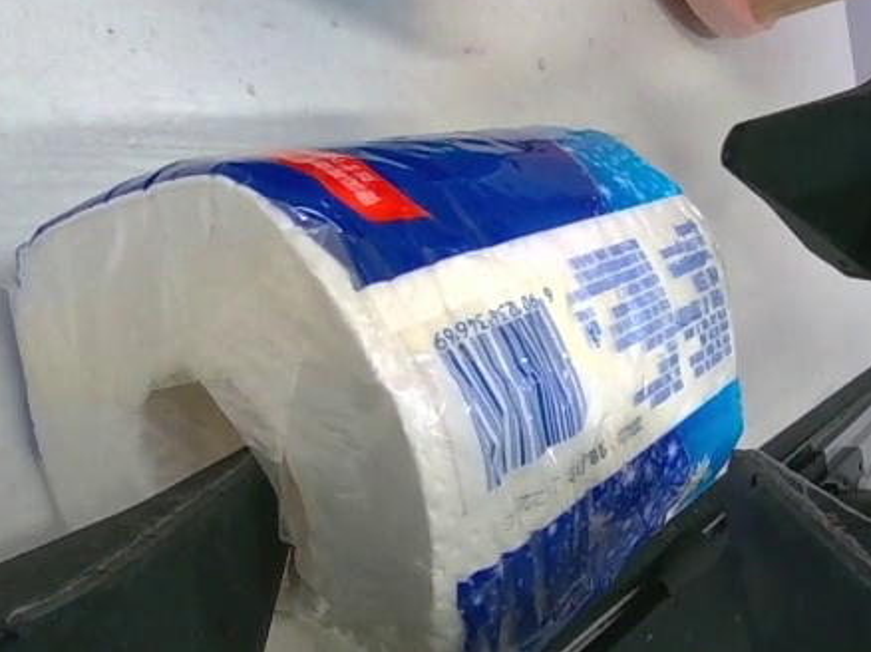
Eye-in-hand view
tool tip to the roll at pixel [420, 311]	4.1 cm
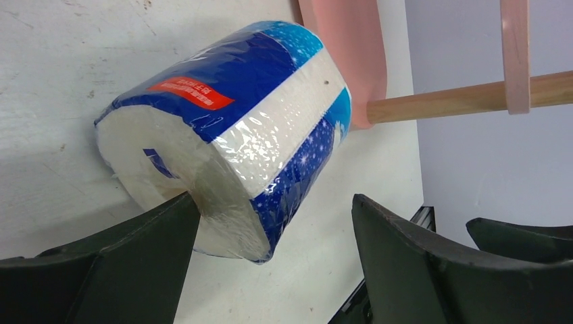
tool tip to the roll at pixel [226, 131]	5.2 cm
